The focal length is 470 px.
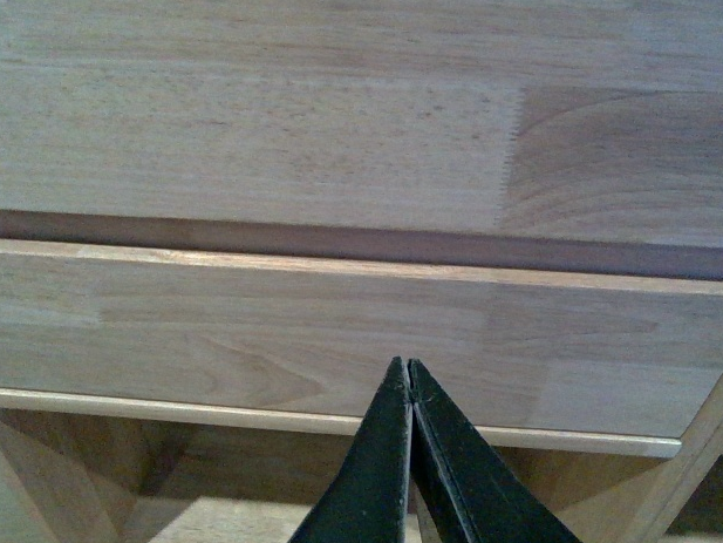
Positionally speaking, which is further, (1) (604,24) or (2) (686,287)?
(2) (686,287)

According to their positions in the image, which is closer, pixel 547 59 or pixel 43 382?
pixel 547 59

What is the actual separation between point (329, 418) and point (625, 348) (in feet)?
0.696

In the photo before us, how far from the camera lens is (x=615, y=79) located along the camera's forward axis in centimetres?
21.2

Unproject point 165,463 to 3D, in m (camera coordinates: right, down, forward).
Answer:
(-0.313, 0.307, 0.739)

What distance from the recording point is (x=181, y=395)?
356 mm

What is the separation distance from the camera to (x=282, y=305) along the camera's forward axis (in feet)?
0.979

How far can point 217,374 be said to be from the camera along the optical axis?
13.37 inches

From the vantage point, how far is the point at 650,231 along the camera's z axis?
0.829 ft

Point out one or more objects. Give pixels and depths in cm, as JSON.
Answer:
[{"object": "drawer fronts", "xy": [339, 328], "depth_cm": 30.6}]

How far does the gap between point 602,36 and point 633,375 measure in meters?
0.220

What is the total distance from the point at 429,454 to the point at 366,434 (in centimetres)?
1.1

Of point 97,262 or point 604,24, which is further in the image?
point 97,262

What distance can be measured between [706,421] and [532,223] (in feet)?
0.735

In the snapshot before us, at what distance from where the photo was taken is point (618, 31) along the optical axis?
0.202 meters

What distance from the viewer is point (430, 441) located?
0.246 feet

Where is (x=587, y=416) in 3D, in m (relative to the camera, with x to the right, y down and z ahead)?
(0.166, 0.107, 0.339)

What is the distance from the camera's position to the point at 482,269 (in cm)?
28.4
